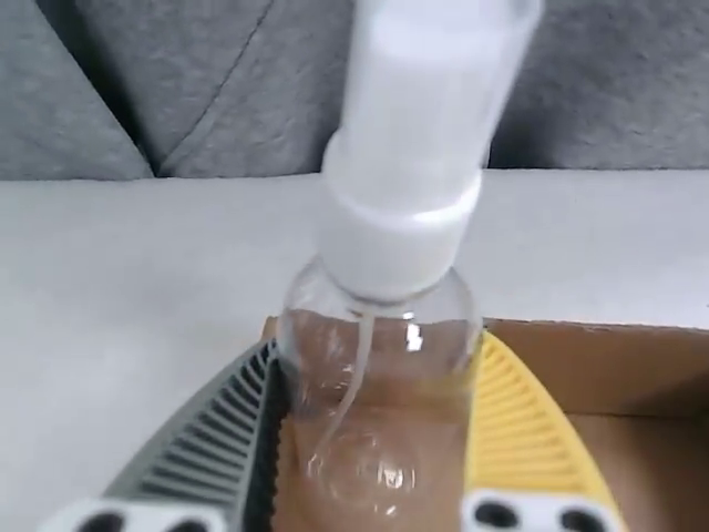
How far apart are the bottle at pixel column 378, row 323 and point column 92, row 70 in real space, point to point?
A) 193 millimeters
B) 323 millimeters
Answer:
A
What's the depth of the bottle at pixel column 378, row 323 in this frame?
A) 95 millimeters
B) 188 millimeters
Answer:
A
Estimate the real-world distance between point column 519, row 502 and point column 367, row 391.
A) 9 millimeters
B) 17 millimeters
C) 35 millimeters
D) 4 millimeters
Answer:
C
